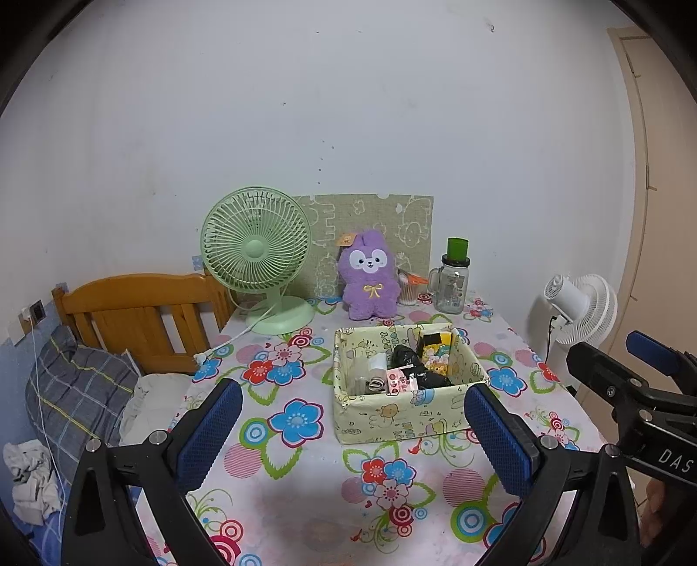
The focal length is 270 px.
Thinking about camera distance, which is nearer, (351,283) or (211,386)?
(211,386)

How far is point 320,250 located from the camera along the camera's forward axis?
2.308ft

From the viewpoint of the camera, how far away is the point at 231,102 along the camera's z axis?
497mm

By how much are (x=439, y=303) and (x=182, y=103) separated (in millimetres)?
903

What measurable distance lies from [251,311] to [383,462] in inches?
19.37

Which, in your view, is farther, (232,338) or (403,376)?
(232,338)

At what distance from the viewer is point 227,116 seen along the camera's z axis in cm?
51.3

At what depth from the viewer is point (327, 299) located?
74.7 centimetres

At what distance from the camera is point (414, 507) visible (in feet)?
0.786

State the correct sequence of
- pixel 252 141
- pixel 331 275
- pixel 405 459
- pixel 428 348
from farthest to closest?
pixel 331 275 → pixel 252 141 → pixel 428 348 → pixel 405 459

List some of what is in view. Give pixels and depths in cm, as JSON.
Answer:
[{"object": "white floor fan", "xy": [580, 309], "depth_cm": 62.4}, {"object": "green desk fan", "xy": [257, 257], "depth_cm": 46.5}, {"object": "wooden chair", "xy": [140, 314], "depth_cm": 69.2}, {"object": "purple plush toy", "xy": [369, 279], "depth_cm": 62.1}, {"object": "table", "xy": [305, 479], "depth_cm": 28.0}, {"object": "pale fabric box", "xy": [405, 416], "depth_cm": 29.7}]

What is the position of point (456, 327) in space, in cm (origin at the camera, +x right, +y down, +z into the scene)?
(24.7, 5.3, 59.8)

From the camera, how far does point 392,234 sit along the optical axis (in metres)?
0.700

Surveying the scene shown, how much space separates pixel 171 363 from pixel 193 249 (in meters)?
0.432

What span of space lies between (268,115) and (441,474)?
0.806 meters

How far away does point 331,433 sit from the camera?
34.9 centimetres

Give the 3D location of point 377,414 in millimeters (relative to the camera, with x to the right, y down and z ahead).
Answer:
(31, 128, 292)

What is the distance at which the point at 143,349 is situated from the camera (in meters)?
0.753
